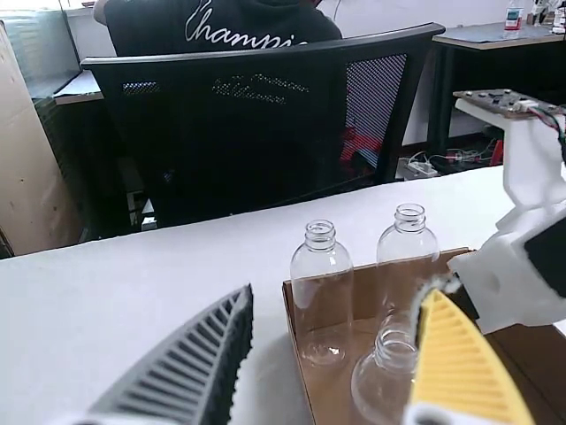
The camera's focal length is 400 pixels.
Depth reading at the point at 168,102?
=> 60.9 centimeters
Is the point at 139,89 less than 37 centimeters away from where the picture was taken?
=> no
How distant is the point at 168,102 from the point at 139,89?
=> 4.5 centimeters
